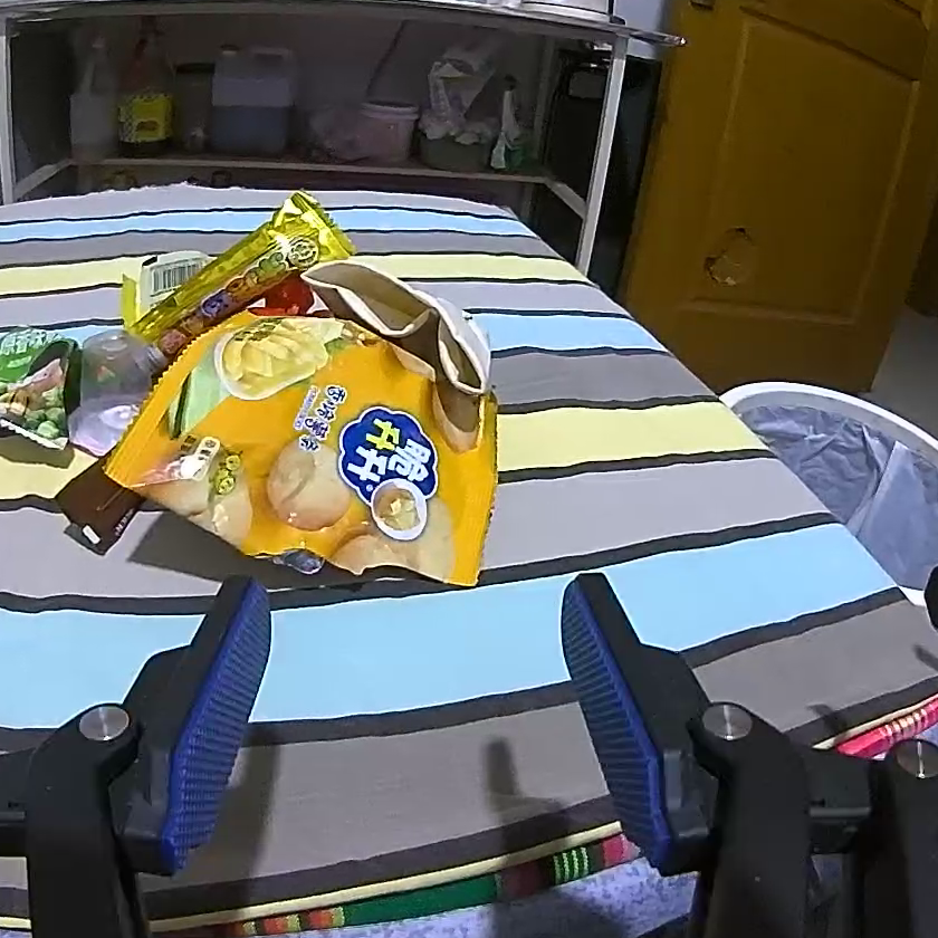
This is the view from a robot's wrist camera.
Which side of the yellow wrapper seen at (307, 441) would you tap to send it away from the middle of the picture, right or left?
right
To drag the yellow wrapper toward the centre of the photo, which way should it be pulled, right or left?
right
